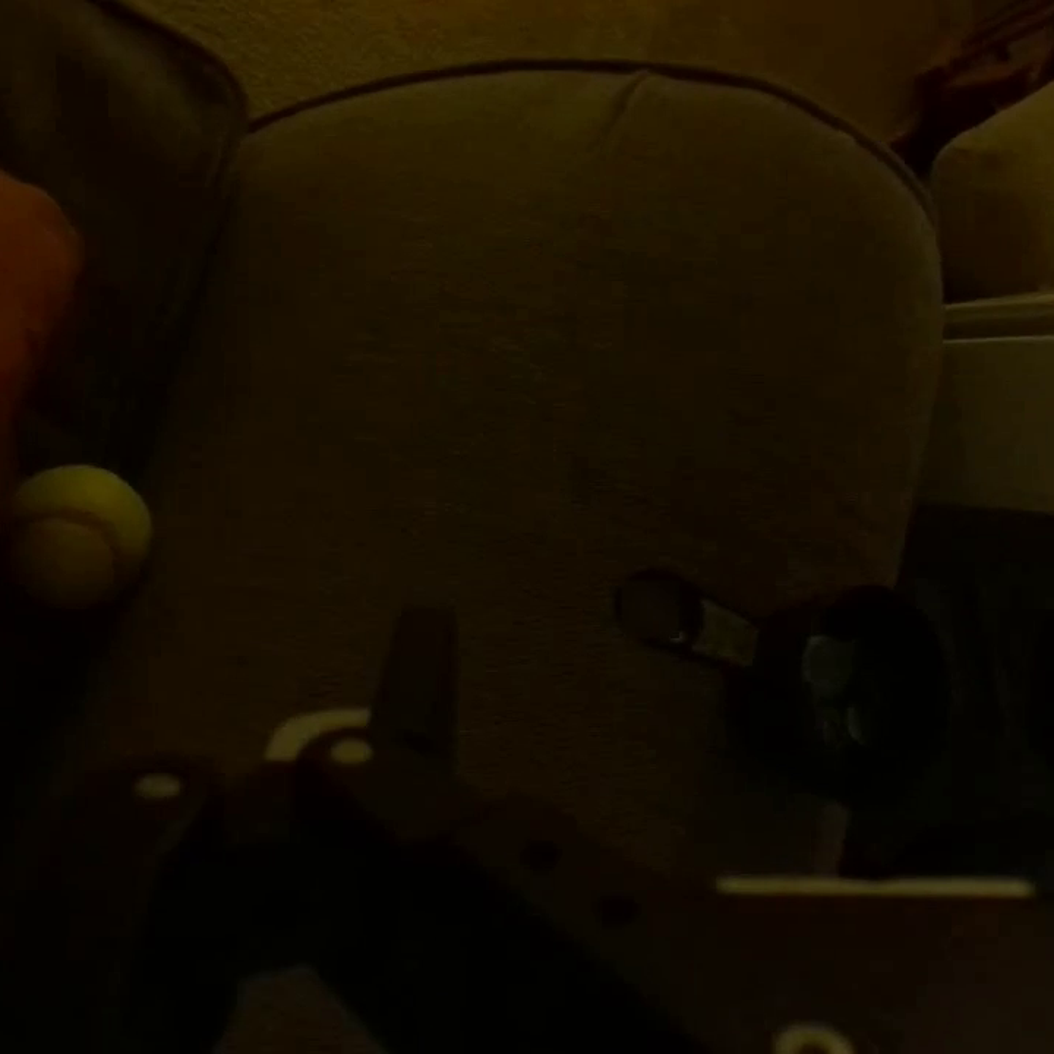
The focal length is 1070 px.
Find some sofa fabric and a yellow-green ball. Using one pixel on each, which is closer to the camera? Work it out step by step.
Sofa fabric: pixel (1053, 180), depth ≈ 108.0 cm
Yellow-green ball: pixel (78, 521), depth ≈ 44.7 cm
Comparison: 44.7 < 108.0
Closer: yellow-green ball
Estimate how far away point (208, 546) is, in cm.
44.0
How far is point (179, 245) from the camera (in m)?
0.528
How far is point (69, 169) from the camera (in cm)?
49.3
